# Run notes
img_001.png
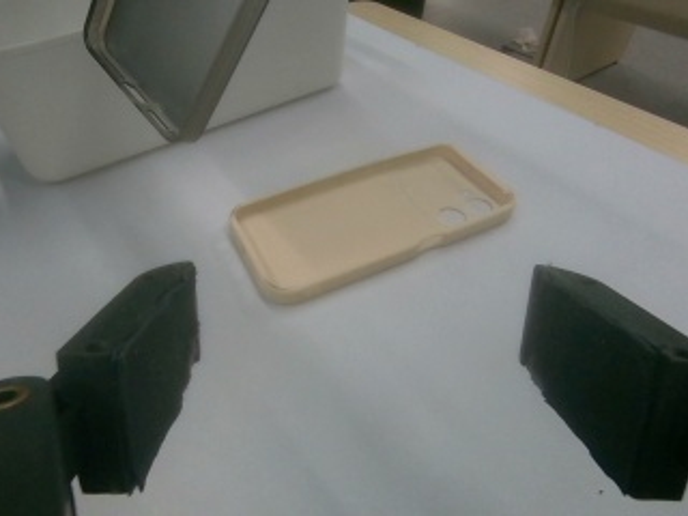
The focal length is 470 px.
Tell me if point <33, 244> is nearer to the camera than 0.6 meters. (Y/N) Y
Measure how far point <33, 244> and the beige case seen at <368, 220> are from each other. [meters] about 0.21 meters
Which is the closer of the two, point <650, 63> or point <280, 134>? point <280, 134>
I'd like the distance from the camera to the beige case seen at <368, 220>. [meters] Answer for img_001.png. about 0.29 meters
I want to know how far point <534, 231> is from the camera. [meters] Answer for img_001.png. about 0.29 meters
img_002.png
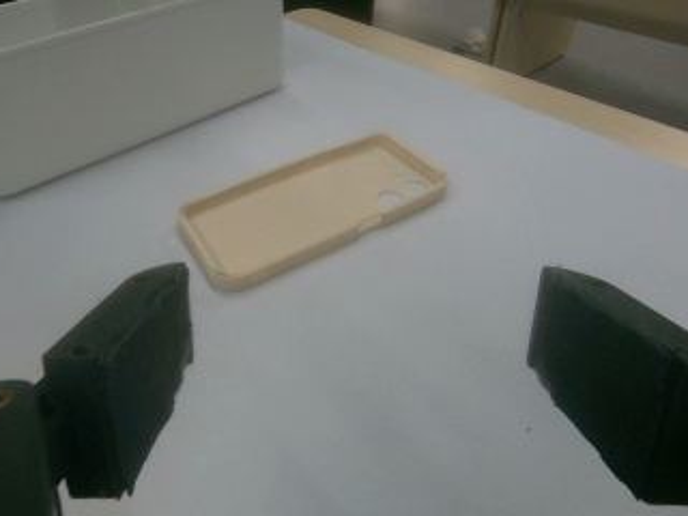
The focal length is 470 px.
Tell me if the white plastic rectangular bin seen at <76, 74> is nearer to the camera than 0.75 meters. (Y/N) Y
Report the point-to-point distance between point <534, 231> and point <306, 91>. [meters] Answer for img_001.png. about 0.22 meters
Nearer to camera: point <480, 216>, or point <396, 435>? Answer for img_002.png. point <396, 435>
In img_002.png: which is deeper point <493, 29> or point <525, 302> point <493, 29>
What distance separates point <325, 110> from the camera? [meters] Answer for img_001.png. about 0.39 meters
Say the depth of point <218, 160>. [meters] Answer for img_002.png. about 0.35 meters
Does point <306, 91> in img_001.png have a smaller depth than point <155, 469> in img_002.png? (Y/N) N
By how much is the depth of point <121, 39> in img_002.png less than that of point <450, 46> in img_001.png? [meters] 0.23 meters
